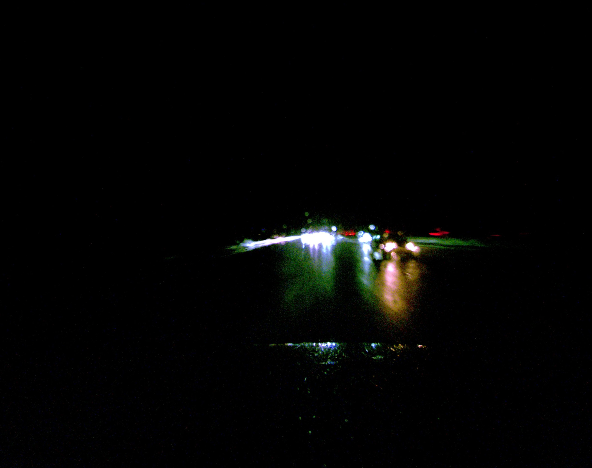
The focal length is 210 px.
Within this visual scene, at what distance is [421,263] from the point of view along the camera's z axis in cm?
1070

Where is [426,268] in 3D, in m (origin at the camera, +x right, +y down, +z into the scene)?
(5.80, 1.42, 9.30)

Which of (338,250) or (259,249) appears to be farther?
(259,249)

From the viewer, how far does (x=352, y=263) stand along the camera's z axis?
11417 mm

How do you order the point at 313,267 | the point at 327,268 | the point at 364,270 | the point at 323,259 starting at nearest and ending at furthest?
1. the point at 364,270
2. the point at 327,268
3. the point at 313,267
4. the point at 323,259

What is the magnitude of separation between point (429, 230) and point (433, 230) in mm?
1956

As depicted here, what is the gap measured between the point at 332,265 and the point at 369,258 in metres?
4.09

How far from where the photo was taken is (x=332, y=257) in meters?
14.1

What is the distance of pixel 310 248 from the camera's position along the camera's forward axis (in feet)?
79.7

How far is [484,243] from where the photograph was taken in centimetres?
1455

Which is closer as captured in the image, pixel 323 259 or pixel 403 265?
pixel 403 265

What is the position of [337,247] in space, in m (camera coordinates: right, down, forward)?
(4.54, 1.29, 23.29)

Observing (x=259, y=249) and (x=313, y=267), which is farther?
(x=259, y=249)

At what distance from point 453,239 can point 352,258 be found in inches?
416

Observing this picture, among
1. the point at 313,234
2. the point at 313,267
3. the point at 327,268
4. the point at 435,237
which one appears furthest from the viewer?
the point at 313,234

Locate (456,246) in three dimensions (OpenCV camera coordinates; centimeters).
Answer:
(1317, 85, 1717)

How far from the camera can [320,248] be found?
2314 cm

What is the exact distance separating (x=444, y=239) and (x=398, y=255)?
25.4 feet

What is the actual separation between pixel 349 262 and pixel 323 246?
50.4ft

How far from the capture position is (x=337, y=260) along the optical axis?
12.6 m

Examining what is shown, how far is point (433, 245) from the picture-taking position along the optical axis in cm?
2011

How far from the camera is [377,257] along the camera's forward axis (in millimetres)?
13519

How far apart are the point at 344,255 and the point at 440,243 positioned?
10.9m
